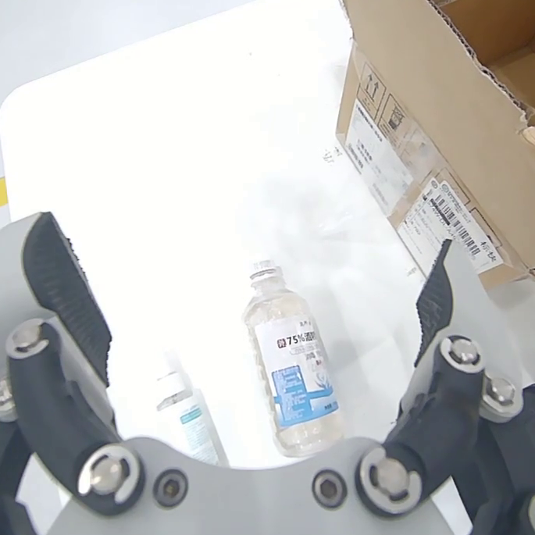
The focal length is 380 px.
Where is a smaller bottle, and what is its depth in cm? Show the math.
Pixel: (190, 429)
Edges: (162, 419), (204, 404)
Apparent size = sqrt((204 - 162)**2 + (419 - 404)**2) = 45 px
Actual size ~ 4.2 cm
Distance = focal length * actual size / apparent size = 380 * 4.2 / 45 = 35.5 cm
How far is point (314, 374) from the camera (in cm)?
33.4
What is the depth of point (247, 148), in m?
0.478
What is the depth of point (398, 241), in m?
0.424
